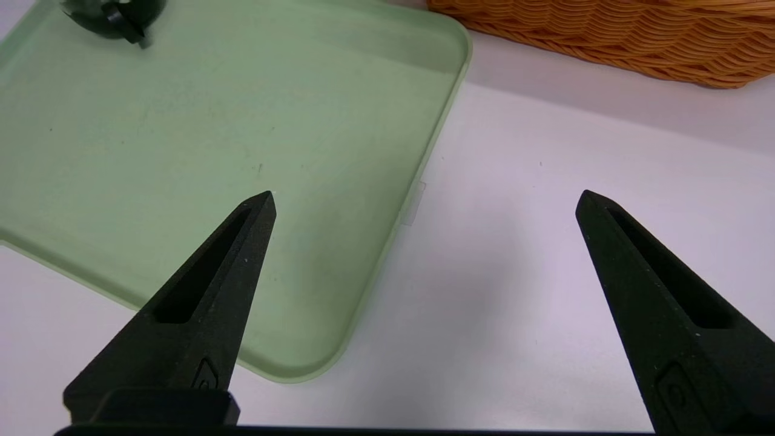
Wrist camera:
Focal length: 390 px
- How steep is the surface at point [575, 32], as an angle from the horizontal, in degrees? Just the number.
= 70
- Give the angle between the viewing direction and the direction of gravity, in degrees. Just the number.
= 22
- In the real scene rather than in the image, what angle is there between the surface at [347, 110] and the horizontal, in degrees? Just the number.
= 0
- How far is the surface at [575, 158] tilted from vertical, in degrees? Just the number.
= 90
